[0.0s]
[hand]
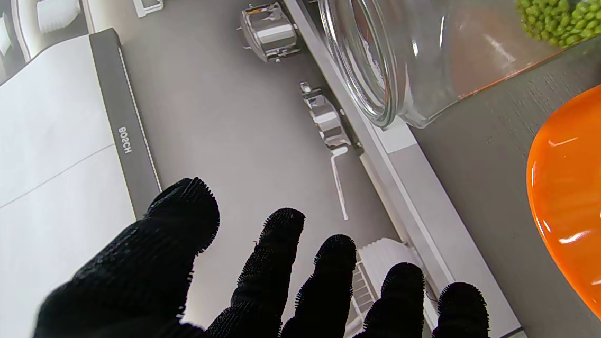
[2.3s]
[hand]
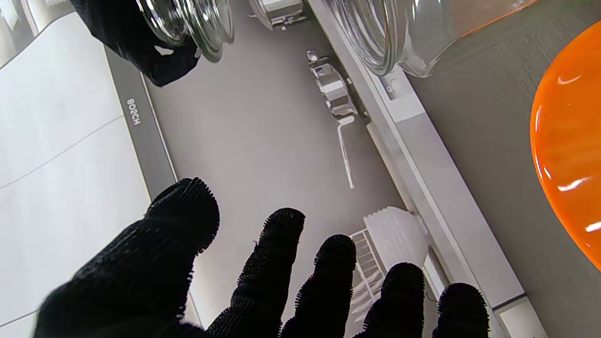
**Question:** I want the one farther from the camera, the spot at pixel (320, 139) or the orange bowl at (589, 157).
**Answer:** The spot at pixel (320, 139).

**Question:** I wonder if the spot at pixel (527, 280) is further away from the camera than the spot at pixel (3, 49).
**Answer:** No.

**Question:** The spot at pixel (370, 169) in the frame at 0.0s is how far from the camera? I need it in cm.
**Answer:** 49.5 cm.

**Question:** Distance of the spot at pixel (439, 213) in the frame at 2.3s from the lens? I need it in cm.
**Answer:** 46.0 cm.

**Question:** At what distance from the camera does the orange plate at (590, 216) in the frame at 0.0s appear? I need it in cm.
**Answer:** 17.2 cm.

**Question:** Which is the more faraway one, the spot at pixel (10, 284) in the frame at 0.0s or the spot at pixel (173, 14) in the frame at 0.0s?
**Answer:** The spot at pixel (173, 14) in the frame at 0.0s.

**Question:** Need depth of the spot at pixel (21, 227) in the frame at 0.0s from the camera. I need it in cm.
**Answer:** 47.4 cm.

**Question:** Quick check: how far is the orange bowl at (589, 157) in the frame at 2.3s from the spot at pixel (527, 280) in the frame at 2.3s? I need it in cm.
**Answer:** 31.7 cm.

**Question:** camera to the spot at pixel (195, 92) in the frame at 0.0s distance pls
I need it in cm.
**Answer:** 54.0 cm.

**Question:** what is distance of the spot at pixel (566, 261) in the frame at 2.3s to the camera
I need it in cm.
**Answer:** 30.7 cm.

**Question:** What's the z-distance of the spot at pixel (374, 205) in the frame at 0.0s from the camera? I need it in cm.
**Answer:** 47.2 cm.

